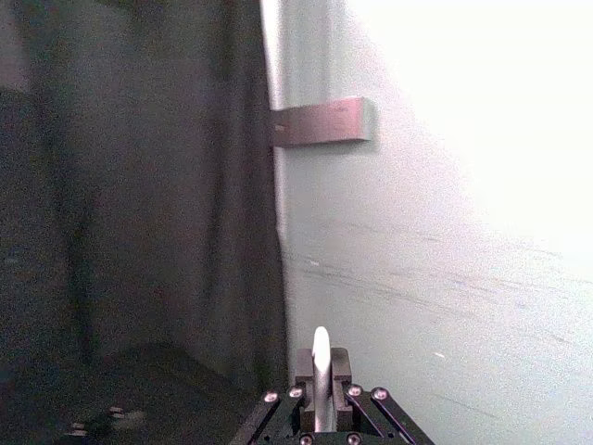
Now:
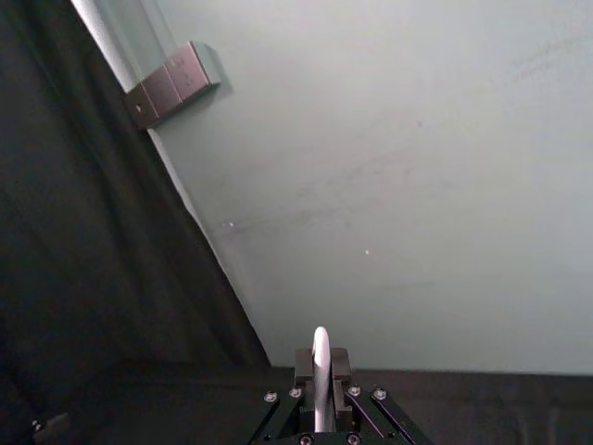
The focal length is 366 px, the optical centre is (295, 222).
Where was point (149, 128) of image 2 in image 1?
[279, 147]
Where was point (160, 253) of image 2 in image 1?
[239, 261]
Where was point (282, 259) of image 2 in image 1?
[349, 318]
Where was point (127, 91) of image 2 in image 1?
[274, 109]
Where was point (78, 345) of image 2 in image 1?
[138, 315]
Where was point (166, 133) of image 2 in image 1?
[293, 158]
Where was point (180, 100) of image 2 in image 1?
[322, 138]
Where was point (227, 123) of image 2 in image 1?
[356, 177]
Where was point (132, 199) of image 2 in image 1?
[236, 204]
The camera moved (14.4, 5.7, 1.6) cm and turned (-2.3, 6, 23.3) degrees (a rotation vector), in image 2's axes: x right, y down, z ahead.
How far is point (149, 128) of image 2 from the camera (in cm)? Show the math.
Same point in image 1: (279, 147)
Lens distortion: small
With the camera's turn undone = (279, 147) rotated by (2.3, -6, -23.3) degrees = (209, 151)
Disparity in x = 209 - 149 = 60 px
Pixels from centre = 209 - 295 = -86 px
Depth = (focal length × move right - pixels from centre × move ahead) / disparity = (366 × 14.4 - (-86) × 1.6) / 60 = (5270.4 - (-137.6)) / 60 = 5408 / 60 = 90.1 cm
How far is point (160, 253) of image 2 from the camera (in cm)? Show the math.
Same point in image 1: (239, 261)
Lens distortion: small
With the camera's turn undone = (239, 261) rotated by (2.3, -6, -23.3) degrees = (218, 274)
Disparity in x = 218 - 160 = 58 px
Pixels from centre = 218 - 295 = -77 px
Depth = (focal length × move right - pixels from centre × move ahead) / disparity = (366 × 14.4 - (-77) × 1.6) / 58 = (5270.4 - (-123.2)) / 58 = 5393.6 / 58 = 93.0 cm
